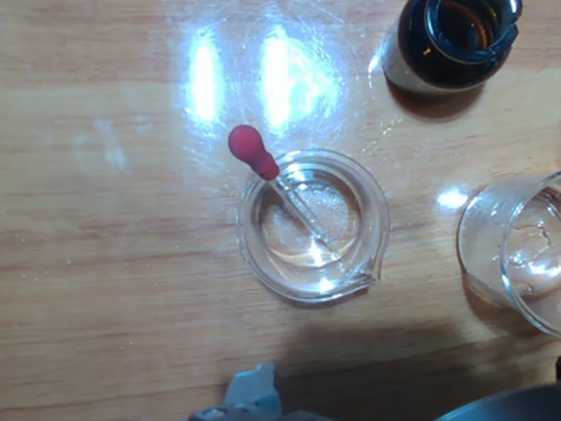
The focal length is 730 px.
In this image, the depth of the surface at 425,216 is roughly 16.6 inches.
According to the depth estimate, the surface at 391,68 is 15.6 inches from the camera.
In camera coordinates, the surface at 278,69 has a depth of 16.6 inches.
